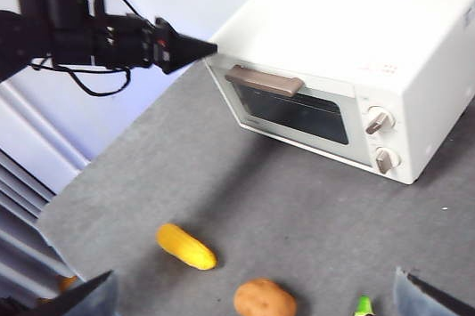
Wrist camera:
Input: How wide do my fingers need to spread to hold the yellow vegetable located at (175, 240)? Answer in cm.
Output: 4.0 cm
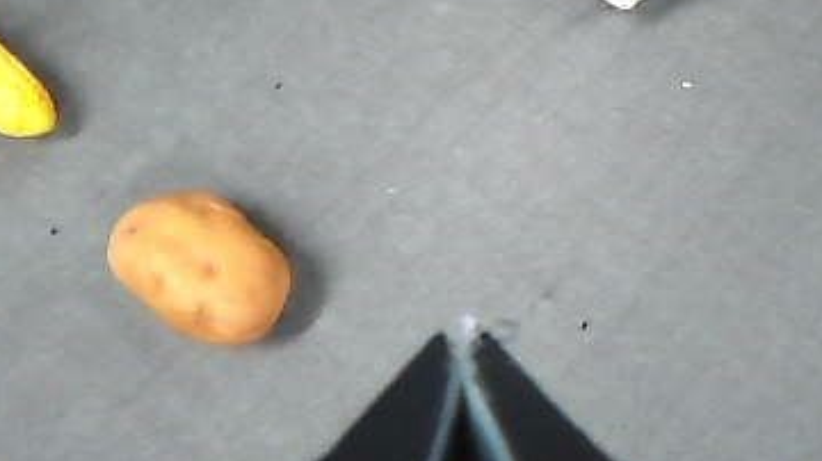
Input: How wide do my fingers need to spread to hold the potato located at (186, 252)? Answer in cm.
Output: 6.0 cm
